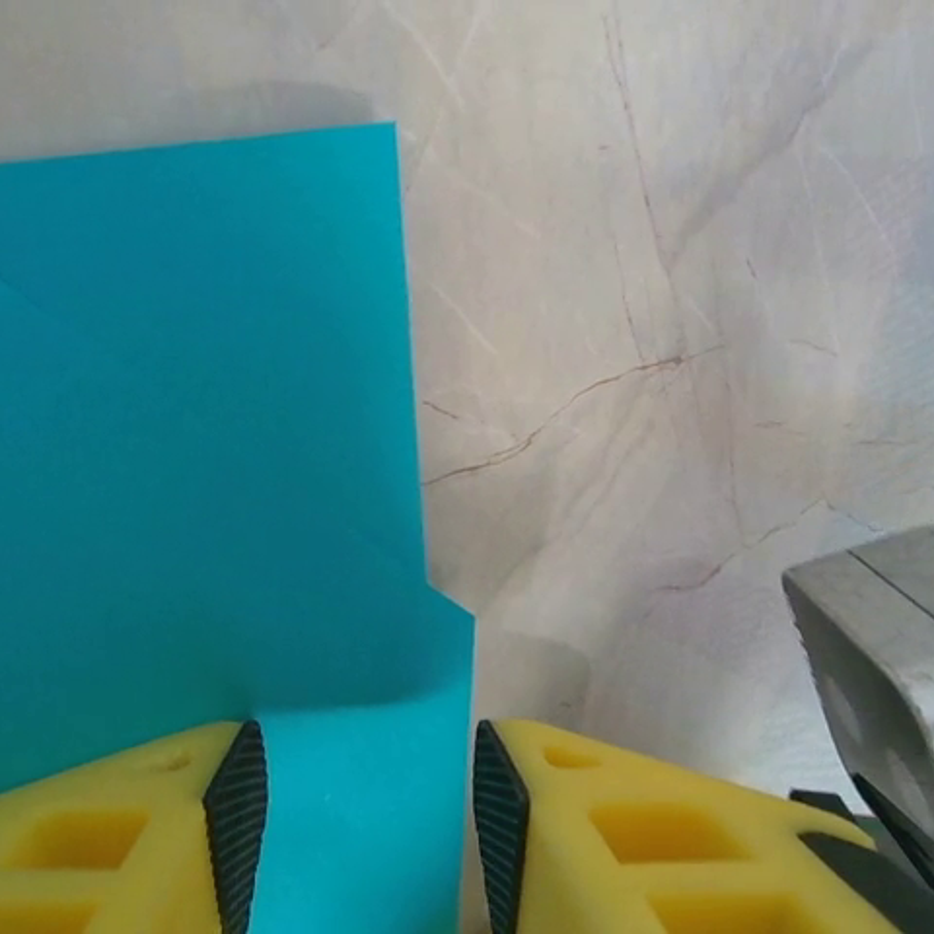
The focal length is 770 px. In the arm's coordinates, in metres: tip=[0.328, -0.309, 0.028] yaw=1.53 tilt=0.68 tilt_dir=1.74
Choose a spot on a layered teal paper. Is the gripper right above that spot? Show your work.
Layered teal paper: pixel (401, 738)
Where the gripper would land: (324, 725)
Gap right in the picture ≈ 0.013 m
Gap up in the picture ≈ -0.008 m
Picture right, in the arm's axes = (cos(yaw), sin(yaw)) = (cos(1.53), sin(1.53)) = (0.041, 0.999)
Picture up, in the arm's axes = (-sin(yaw), cos(yaw)) = (-0.999, 0.041)
Move = gap right · picture right + gap up · picture up = 0.013 · (0.041, 0.999) + (-0.008) · (-0.999, 0.041) = (0.009, 0.013) m
Goal = tip + move = (0.328, -0.309) + (0.009, 0.013) = (0.337, -0.296) m
Distance to move = √(0.009² + 0.013²) = 0.016 m
Lined up (within 0.02 m)? 0.016 < 0.02, so yes
